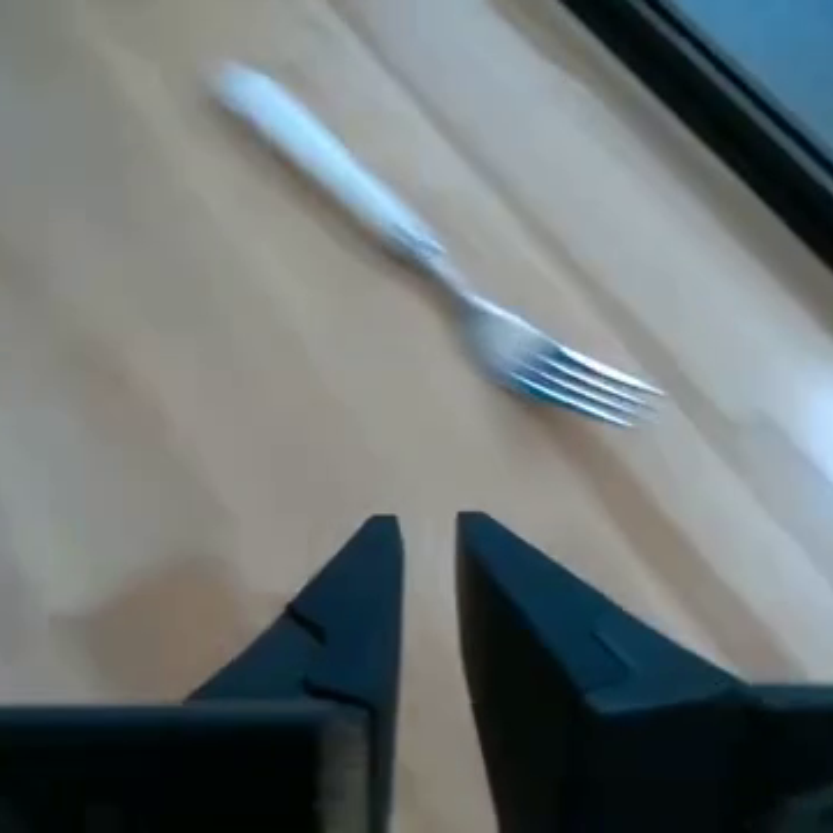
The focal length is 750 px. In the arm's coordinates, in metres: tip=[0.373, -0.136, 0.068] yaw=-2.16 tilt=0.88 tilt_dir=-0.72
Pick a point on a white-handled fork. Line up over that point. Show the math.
White-handled fork: pixel (417, 244)
Spot straight below the gripper: (350, 657)
Gap right in the image: about 0.018 m
Gap up in the image: about 0.125 m
Image right, in the arm's axes = (cos(yaw), sin(yaw)) = (cos(-2.16), sin(-2.16)) = (-0.556, -0.831)
Image up, in the arm's axes = (-sin(yaw), cos(yaw)) = (0.831, -0.556)
Move = gap right * image right + gap up * image up = 0.018 * (-0.556, -0.831) + 0.125 * (0.831, -0.556) = (0.094, -0.084) m
Target = tip + move = (0.373, -0.136) + (0.094, -0.084) = (0.467, -0.220) m
Distance to move = sqrt(0.094^2 + (-0.084)^2) = 0.126 m
Lined up before the move (within 0.02 m)? 0.126 >= 0.02, so no
